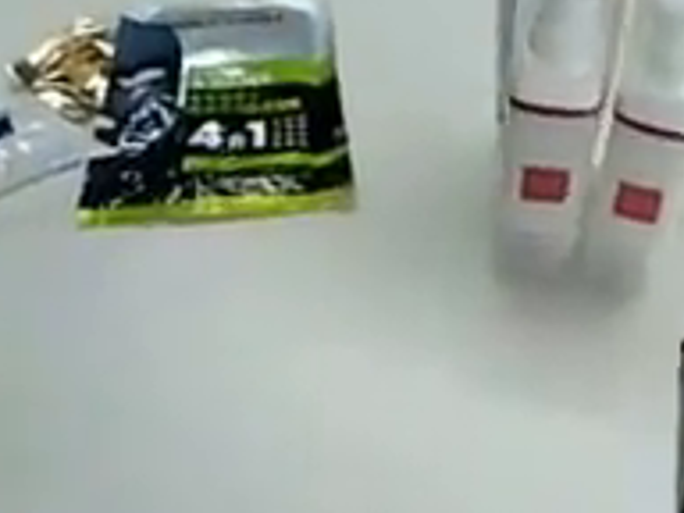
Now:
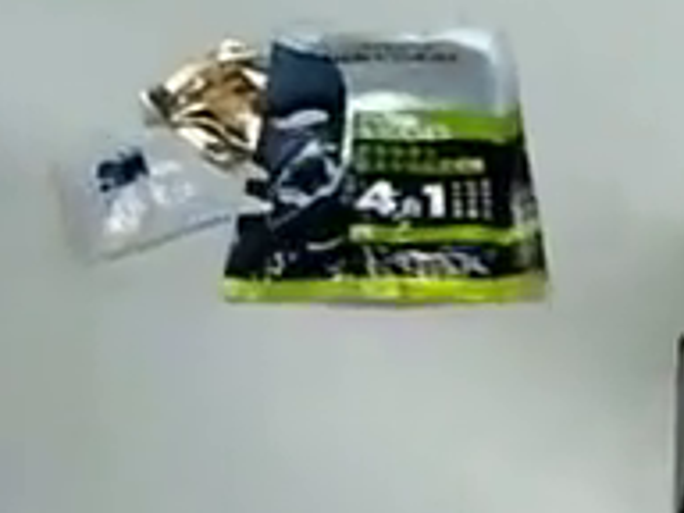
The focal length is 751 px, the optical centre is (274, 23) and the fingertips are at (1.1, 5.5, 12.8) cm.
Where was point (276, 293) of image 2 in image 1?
[120, 219]
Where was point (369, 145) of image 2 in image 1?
[201, 94]
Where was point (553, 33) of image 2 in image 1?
out of view
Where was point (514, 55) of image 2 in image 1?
[332, 12]
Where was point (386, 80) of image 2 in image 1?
[218, 40]
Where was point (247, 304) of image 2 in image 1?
[97, 230]
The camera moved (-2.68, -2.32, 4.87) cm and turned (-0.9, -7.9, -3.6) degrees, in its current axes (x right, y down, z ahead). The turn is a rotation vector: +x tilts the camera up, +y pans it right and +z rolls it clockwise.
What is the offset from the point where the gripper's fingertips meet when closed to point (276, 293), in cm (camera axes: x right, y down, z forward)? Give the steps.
Same point in image 1: (120, 219)
Lens distortion: small
Without the rotation = (120, 219) rotated by (0.9, 7.9, 3.6) degrees = (215, 196)
Disparity in y = 196 - 293 = -97 px
Pixels from centre = 196 - 23 = 173 px
Depth = (focal length · move down - pixels from centre · move ahead) / disparity = (751 · (-2.32) - 173 · 4.87) / (-97) = (-1742.32 - 842.51) / (-97) = -2584.83 / (-97) = 26.6 cm
Right of the camera ≈ 0.1 cm
Down from the camera ≈ 10.1 cm
Offset = (right, down, depth) - fingertips = (0.1, 10.1, 26.6) - (1.1, 5.5, 12.8) = (-1.0, 4.6, 13.8) cm
Would the fingertips close on that exact spot? no
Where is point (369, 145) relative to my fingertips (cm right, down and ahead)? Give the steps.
Same point in image 1: (201, 94)
Lens distortion: small
Without the rotation = (201, 94) rotated by (0.9, 7.9, 3.6) degrees = (301, 80)
Disparity in x = 301 - 369 = -68 px
Pixels from centre = 301 - 274 = 27 px
Depth = (focal length · move right - pixels from centre · move ahead) / disparity = (751 · (-2.68) - 27 · 4.87) / (-68) = (-2012.68 - 131.49) / (-68) = -2144.17 / (-68) = 31.5 cm
Right of the camera = (x - centre x) · depth / focal length = (369 - 274) · 31.5 / 751 = 4.0 cm
Down from the camera = (y - centre y) · depth / focal length = (145 - 23) · 31.5 / 751 = 5.1 cm
Offset = (right, down, depth) - fingertips = (4.0, 5.1, 31.5) - (1.1, 5.5, 12.8) = (2.9, -0.4, 18.7) cm
Would the fingertips close on that exact spot? no
